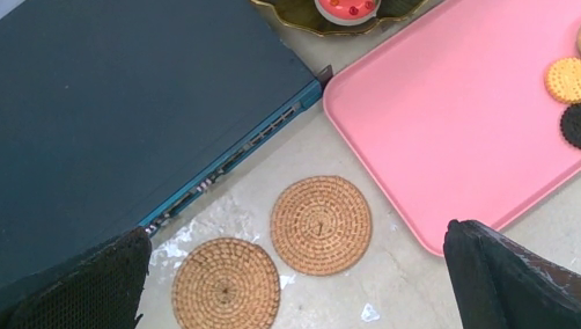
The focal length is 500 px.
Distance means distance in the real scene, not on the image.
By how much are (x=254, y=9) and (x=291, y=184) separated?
183 millimetres

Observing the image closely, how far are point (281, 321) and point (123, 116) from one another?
25.5 cm

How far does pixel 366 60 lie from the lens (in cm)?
51.4

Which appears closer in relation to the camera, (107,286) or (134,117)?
(107,286)

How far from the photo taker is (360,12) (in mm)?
482

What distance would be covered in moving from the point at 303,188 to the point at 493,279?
1.291ft

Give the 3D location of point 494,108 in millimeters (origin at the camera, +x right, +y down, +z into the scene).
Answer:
(208, -57, 487)

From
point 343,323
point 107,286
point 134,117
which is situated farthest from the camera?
point 134,117

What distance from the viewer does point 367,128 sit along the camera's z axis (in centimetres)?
50.5

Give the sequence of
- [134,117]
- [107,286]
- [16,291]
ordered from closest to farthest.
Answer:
1. [16,291]
2. [107,286]
3. [134,117]

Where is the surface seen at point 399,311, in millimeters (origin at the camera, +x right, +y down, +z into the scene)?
(104, 138, 465)

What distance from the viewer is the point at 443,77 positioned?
0.502 metres

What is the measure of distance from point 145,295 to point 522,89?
432mm

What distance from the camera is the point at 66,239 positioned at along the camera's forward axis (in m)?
0.492

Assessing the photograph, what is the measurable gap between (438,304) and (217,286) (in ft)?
0.697

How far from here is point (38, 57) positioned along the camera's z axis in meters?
0.540

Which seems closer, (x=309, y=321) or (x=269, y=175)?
(x=309, y=321)

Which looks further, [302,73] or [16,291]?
[302,73]

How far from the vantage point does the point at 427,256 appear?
471mm

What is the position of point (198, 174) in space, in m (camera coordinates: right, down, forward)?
(-0.086, 0.009, 0.484)

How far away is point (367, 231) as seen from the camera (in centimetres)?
48.2

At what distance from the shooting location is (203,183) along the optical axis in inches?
19.52

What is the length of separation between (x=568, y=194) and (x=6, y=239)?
545 mm
